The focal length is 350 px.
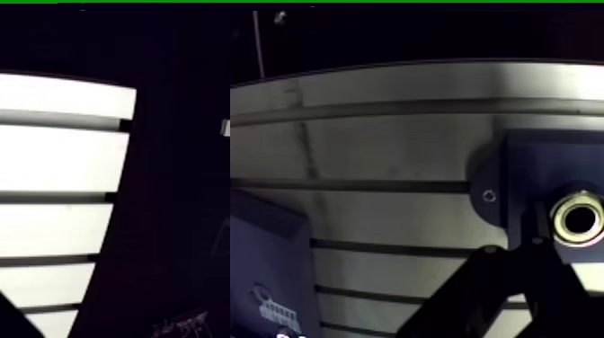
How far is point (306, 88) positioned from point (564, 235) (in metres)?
0.168

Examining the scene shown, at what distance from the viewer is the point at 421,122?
18.1 centimetres

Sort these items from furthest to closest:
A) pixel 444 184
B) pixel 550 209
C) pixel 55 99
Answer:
pixel 444 184
pixel 550 209
pixel 55 99

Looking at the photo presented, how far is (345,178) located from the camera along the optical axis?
0.674ft

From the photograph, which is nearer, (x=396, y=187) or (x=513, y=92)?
(x=513, y=92)

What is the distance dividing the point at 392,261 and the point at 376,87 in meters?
0.115

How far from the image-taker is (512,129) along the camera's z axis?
0.162m

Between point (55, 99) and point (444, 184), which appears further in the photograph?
point (444, 184)

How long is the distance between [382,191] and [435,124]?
0.050 metres

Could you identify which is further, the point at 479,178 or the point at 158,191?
the point at 479,178

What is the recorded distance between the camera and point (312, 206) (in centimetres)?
21.8

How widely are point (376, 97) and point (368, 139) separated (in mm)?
25

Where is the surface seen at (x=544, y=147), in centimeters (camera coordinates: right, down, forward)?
(13.4, -1.3, 14.4)

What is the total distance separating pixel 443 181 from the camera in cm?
18.8

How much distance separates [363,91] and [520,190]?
10.6 cm

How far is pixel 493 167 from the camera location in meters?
0.169

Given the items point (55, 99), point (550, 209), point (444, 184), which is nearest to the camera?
point (55, 99)

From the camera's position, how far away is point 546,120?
15.4 centimetres

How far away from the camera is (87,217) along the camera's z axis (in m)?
0.149

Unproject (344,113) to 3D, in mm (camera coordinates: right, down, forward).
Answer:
(31, -33, 190)

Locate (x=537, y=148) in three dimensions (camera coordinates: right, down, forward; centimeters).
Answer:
(13.1, -1.3, 14.8)

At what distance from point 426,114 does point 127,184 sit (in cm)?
16.0

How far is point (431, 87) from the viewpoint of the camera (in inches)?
6.82
